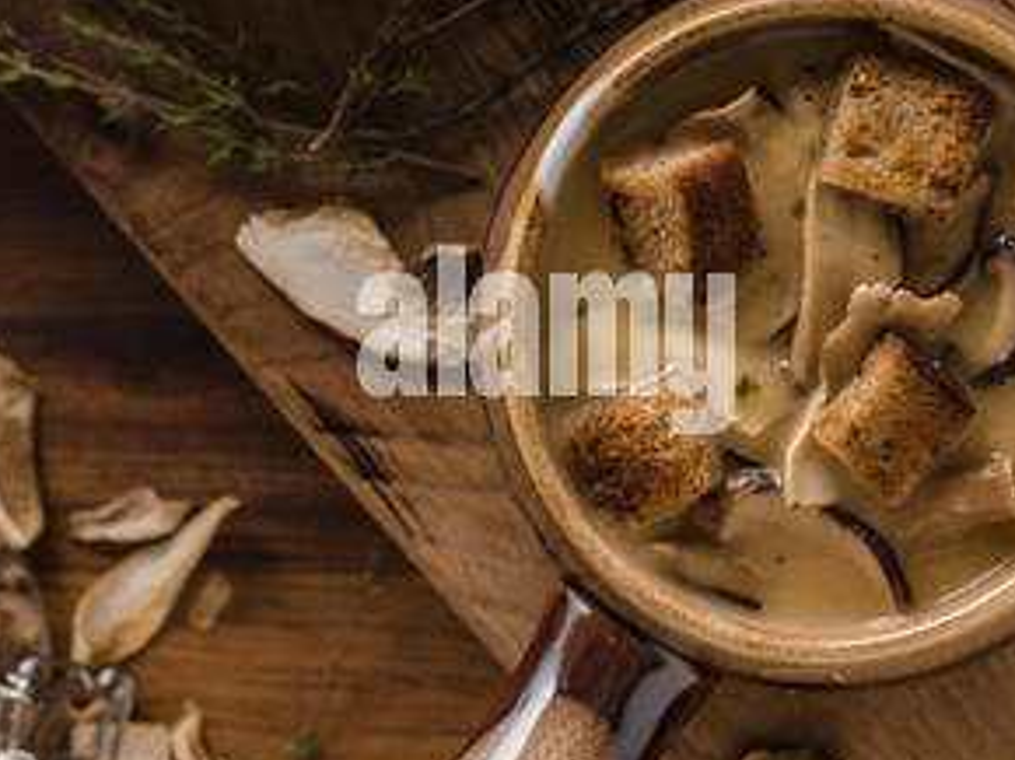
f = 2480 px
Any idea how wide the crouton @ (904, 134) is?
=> 2.7 cm
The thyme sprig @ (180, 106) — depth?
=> 50.3 cm
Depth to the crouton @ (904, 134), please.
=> 44.3 cm
